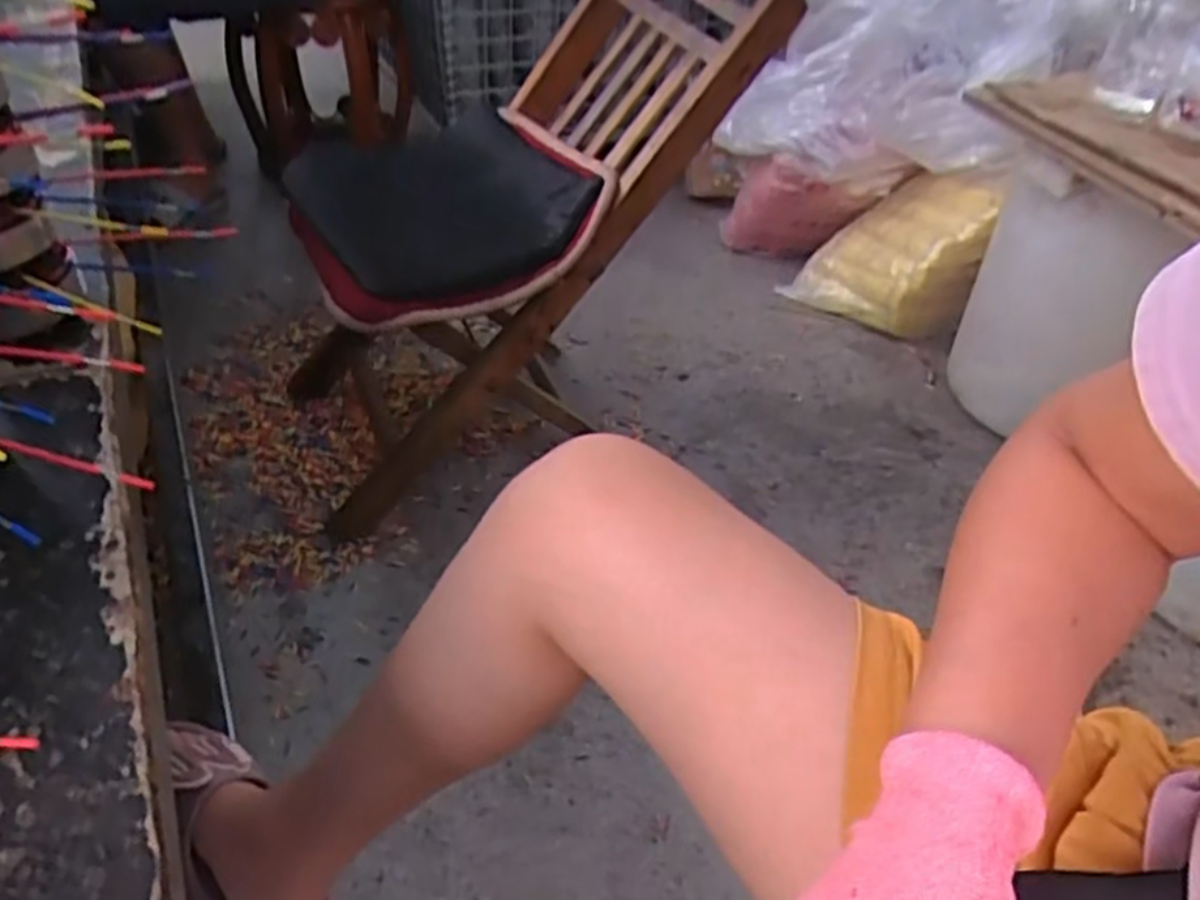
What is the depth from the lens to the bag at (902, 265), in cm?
152.5
